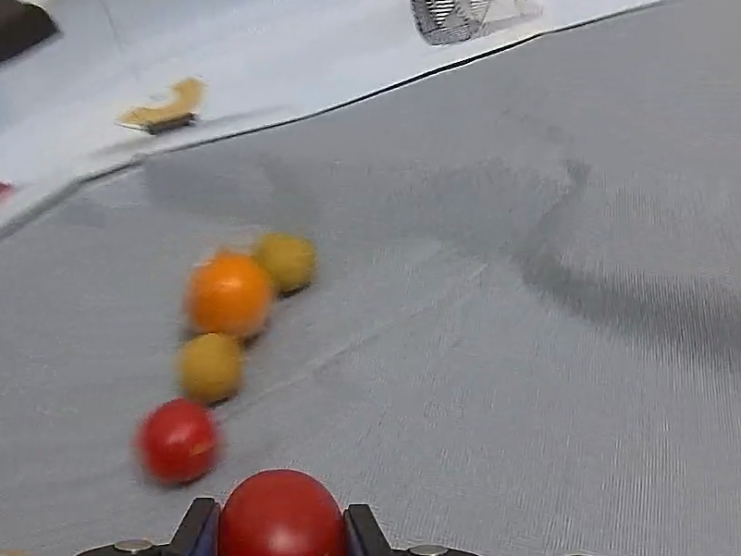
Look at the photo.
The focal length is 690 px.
Query: How wide is the red tomato @ (174,443) where the fingers would close on it?
Result: 2.9 cm
Query: What's the distance from my viewpoint to the red tomato @ (174,443)?
Result: 23.2 cm
Query: Based on this photo, what's the distance between the yellowish fruit @ (209,364) and the red tomato @ (174,443)?
Result: 4.0 cm
